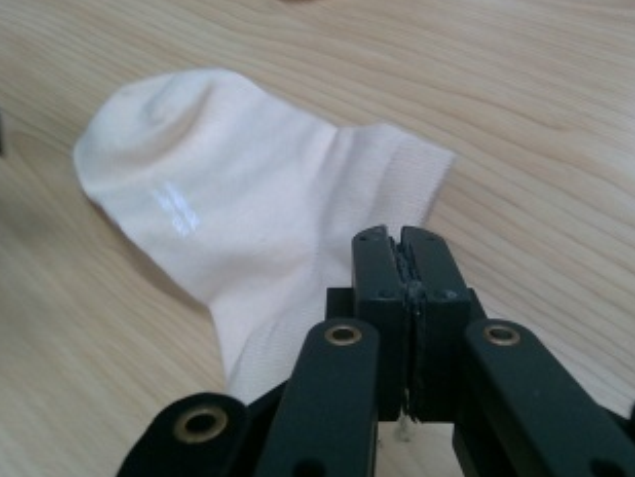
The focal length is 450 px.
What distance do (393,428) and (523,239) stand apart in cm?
7.7

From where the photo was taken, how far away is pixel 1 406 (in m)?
0.150

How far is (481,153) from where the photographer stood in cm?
16.8

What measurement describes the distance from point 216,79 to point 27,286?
0.111 meters

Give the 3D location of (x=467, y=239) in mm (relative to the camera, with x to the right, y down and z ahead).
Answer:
(52, 0, 150)

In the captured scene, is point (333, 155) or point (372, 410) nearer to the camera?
point (372, 410)

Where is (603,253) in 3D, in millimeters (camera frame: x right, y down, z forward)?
(94, 5, 139)

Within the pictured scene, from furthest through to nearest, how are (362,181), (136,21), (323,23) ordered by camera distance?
(136,21) > (323,23) > (362,181)

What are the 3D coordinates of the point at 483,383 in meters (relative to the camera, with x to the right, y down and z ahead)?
(0.024, 0.021, 0.061)

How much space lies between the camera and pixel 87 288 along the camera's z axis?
0.168 metres

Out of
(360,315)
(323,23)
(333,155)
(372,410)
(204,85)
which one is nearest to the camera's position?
(372,410)

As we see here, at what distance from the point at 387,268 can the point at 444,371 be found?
0.072ft

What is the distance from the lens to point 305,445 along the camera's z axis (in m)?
0.050

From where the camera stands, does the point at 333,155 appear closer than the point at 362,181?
No

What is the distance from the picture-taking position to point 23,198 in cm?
19.7

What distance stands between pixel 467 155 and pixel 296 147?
0.066 metres

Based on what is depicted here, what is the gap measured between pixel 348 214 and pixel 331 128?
51 millimetres

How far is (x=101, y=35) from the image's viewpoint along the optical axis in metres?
0.251

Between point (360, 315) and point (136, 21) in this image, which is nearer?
point (360, 315)

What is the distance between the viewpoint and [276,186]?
162 mm

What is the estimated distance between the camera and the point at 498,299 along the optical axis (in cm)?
13.8

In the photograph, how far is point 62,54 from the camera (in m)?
0.248
